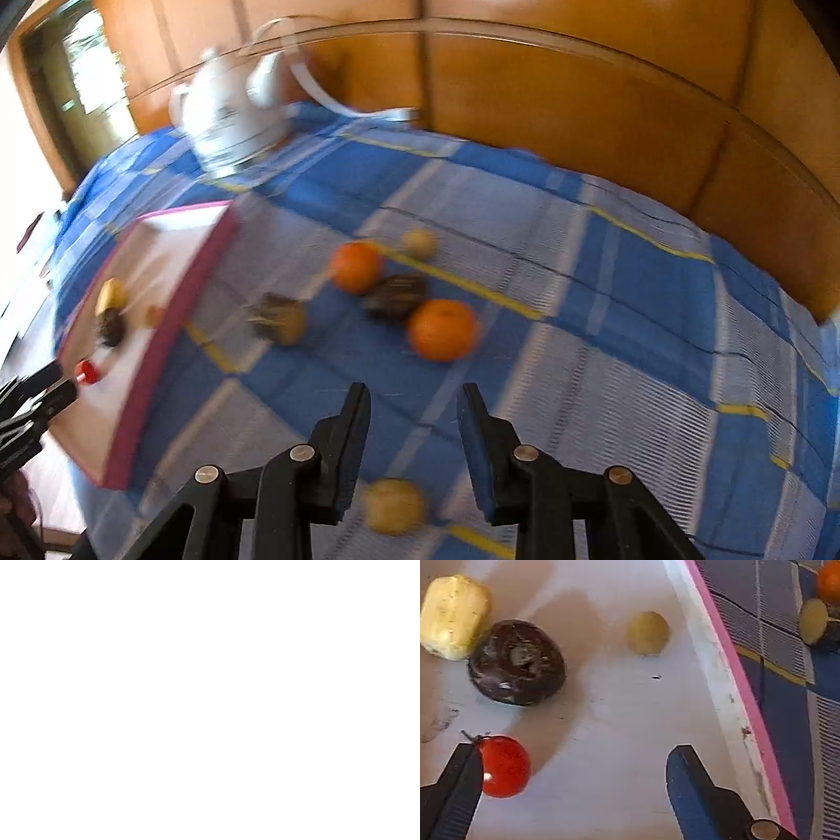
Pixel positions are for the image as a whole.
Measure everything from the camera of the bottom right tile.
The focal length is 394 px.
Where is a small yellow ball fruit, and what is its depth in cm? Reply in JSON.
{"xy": [648, 633], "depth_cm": 20.5}
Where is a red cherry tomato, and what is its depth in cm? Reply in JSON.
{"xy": [504, 766], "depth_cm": 14.5}
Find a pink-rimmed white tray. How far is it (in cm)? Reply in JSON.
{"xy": [709, 612], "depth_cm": 20.9}
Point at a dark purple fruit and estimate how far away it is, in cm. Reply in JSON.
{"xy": [518, 662], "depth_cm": 17.7}
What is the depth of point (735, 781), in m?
0.17
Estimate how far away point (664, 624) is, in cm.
20.9
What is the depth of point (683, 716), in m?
0.19
